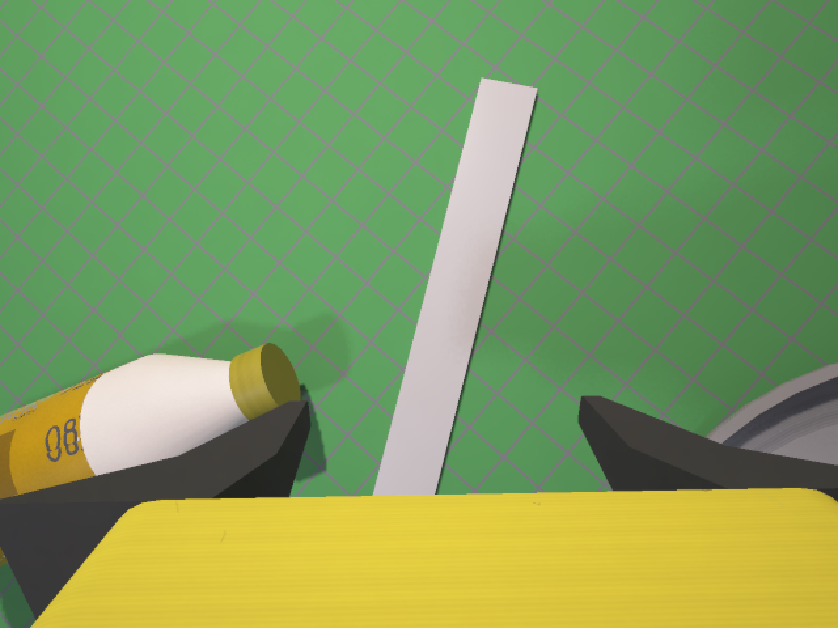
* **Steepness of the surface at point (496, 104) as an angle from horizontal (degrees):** 0°
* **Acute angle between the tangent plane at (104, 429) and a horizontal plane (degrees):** 8°
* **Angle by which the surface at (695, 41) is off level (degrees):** 0°
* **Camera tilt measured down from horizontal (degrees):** 83°
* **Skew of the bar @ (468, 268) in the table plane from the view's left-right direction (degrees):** 75°
